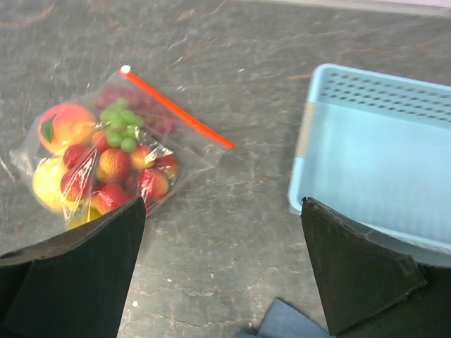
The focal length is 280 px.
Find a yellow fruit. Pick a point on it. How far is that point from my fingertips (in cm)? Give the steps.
Where the fingertips would meet: at (222, 201), depth: about 14.9 cm
Yellow fruit: at (89, 214), depth: about 33.5 cm
Ahead = object depth - fingertip depth = 33.5 - 14.9 = 18.6 cm
Right of the fingertips: about -16.4 cm
Down from the fingertips: about 3.8 cm
Distance = sqrt(ahead^2 + right^2 + down^2) = sqrt(18.6^2 + (-16.4)^2 + 3.8^2) = 25.1 cm
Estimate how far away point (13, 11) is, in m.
0.53
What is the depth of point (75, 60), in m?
0.49
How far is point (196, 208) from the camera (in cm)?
40.6
